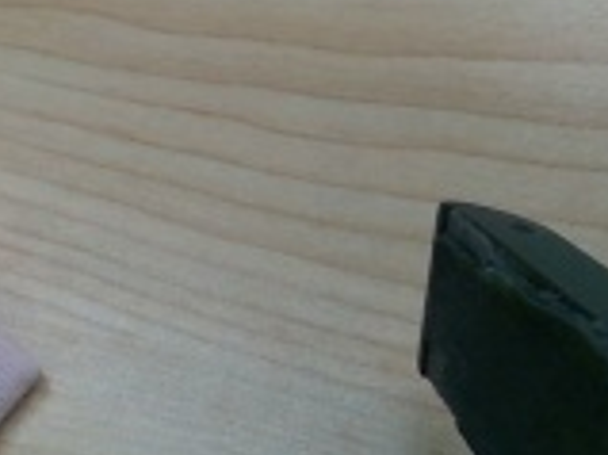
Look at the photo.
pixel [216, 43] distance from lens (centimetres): 16.9
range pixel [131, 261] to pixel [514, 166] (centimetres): 6.6
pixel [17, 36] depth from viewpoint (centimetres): 17.6
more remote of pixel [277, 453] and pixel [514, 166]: pixel [514, 166]
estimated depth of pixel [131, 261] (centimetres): 14.4
